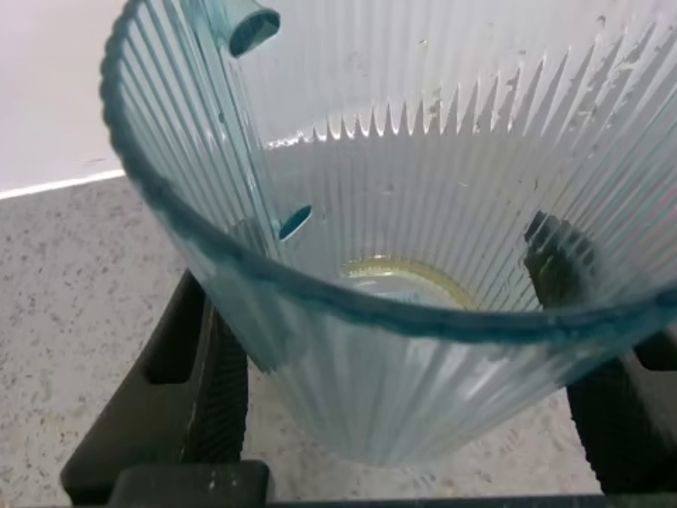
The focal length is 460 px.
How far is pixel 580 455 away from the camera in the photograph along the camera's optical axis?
0.229 meters

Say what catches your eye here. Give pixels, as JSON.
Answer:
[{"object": "ribbed cup", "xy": [453, 225]}]

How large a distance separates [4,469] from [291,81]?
241mm

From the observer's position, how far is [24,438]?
0.767ft

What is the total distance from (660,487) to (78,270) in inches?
11.79

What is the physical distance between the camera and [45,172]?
0.996 feet

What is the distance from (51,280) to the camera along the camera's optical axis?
10.95 inches

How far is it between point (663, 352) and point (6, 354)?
11.80 inches

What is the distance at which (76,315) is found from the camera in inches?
10.49

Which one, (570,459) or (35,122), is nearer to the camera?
(570,459)

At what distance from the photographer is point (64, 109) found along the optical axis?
0.887 feet

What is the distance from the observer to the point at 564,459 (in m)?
0.228

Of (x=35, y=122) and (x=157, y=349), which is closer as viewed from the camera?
(x=157, y=349)

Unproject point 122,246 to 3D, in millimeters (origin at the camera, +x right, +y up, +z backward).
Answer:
(-135, 5, -290)

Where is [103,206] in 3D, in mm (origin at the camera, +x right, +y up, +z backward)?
(-154, 31, -305)

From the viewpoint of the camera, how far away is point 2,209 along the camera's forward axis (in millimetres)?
304

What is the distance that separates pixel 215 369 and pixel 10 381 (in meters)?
0.233
